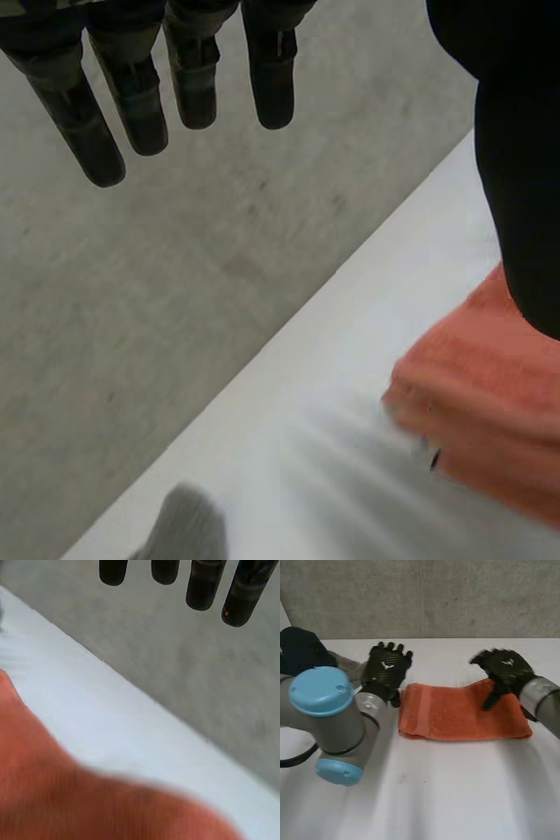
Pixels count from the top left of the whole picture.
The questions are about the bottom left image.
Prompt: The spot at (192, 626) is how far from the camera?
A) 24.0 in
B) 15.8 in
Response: A) 24.0 in

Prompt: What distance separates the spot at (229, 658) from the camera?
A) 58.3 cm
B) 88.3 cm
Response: A) 58.3 cm

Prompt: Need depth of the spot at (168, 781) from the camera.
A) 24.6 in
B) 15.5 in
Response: B) 15.5 in

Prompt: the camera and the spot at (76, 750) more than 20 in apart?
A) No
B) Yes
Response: A) No

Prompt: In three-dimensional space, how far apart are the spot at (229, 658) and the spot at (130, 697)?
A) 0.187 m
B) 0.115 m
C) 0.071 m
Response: A) 0.187 m

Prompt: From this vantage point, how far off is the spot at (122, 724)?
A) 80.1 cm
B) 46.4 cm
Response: B) 46.4 cm

